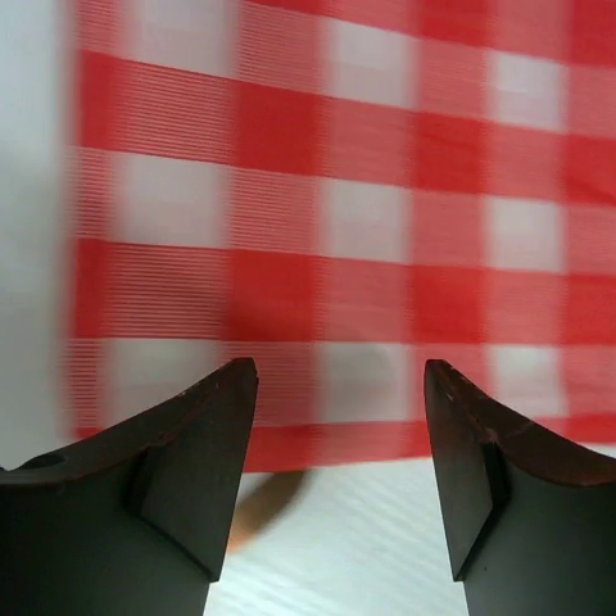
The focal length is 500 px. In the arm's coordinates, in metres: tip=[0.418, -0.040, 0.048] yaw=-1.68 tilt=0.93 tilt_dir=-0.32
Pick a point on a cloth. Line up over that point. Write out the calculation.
Cloth: pixel (344, 193)
Spot straight below the gripper: (322, 360)
Offset right in the image ~ 0.008 m
Offset up in the image ~ 0.062 m
Image right, in the arm's axes = (cos(yaw), sin(yaw)) = (cos(-1.68), sin(-1.68)) = (-0.109, -0.994)
Image up, in the arm's axes = (-sin(yaw), cos(yaw)) = (0.994, -0.109)
Move = offset right * image right + offset up * image up = 0.008 * (-0.109, -0.994) + 0.062 * (0.994, -0.109) = (0.061, -0.015) m
Target = tip + move = (0.418, -0.040) + (0.061, -0.015) = (0.479, -0.055) m
Length of the move = sqrt(0.061**2 + (-0.015)**2) = 0.063 m
Lined up already (within 0.02 m)? 0.063 >= 0.02, so no
